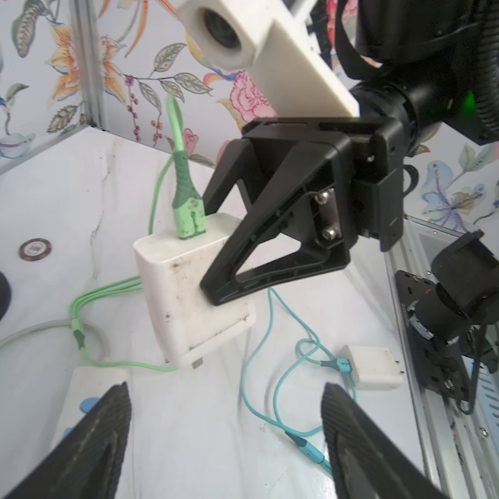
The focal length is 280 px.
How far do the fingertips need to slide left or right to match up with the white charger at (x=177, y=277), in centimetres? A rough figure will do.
2 centimetres to the left to line up with the white charger at (x=177, y=277).

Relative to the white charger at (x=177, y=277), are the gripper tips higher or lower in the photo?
In the photo, the gripper tips appear lower than the white charger at (x=177, y=277).

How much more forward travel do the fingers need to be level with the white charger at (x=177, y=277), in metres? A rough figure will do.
0.03 metres or so.

